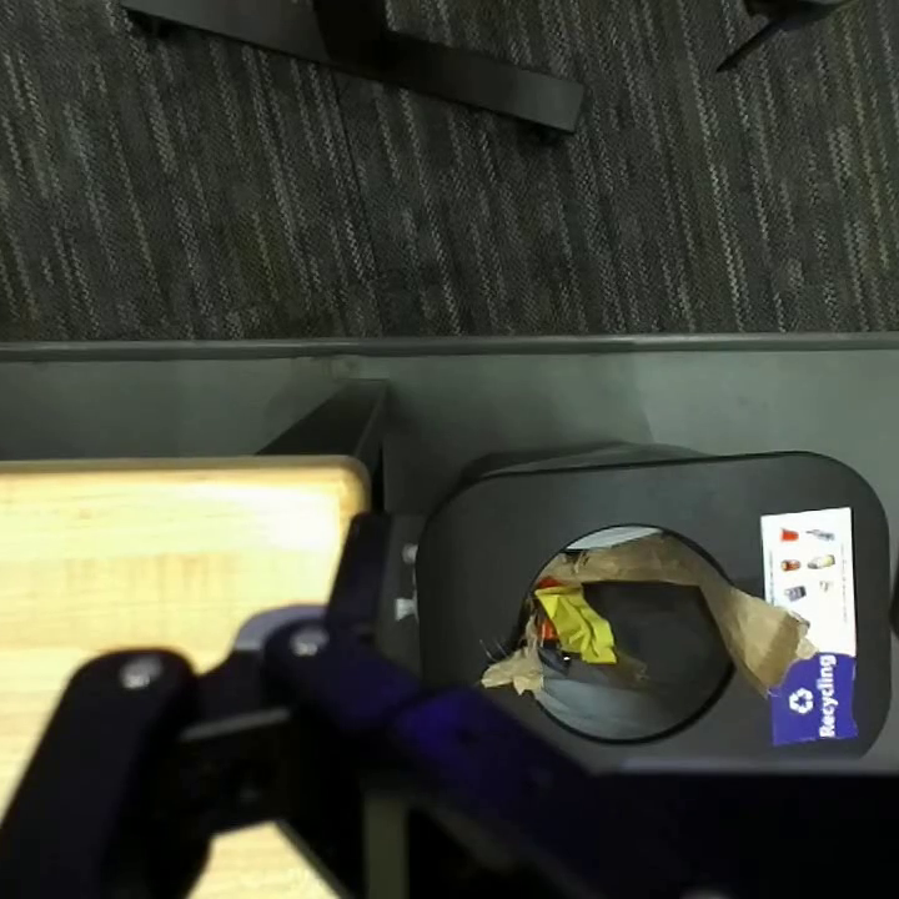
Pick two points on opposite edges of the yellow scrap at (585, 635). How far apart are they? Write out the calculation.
Physical size ≈ 8.3 cm
Edge pixels: (561, 587), (599, 663)
Apparent size = √((599 − 561)² + (663 − 587)²) = 85 px
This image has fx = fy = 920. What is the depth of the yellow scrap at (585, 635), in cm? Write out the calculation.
Distance = focal length × physical size ÷ apparent size = 920 × 8.3 ÷ 85 = 89.8 cm
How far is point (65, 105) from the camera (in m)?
1.193
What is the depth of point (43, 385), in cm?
122.7
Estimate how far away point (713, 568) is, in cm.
80.3
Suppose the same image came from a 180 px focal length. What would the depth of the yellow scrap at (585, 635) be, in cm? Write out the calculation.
Distance = focal length × physical size ÷ apparent size = 180 × 8.3 ÷ 85 = 17.6 cm
